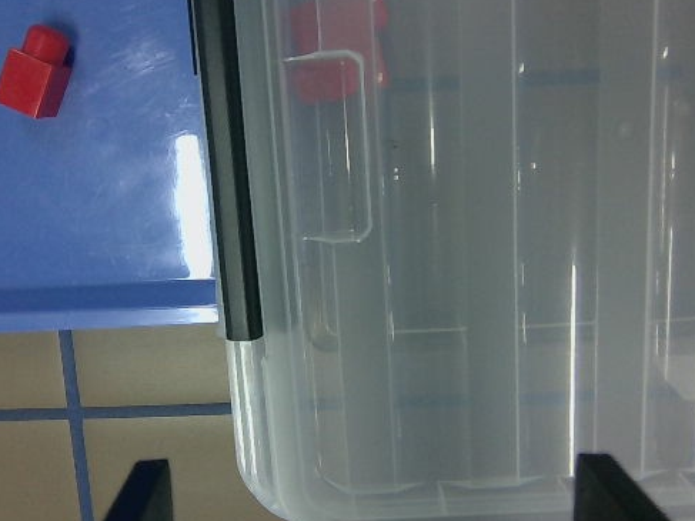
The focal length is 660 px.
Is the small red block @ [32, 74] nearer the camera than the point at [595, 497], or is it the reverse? the point at [595, 497]
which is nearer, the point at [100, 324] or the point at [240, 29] the point at [240, 29]
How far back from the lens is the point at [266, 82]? ~278 mm
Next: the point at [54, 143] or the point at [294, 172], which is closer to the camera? the point at [294, 172]
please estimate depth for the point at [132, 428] ~514 mm
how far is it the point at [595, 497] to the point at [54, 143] ~430 mm
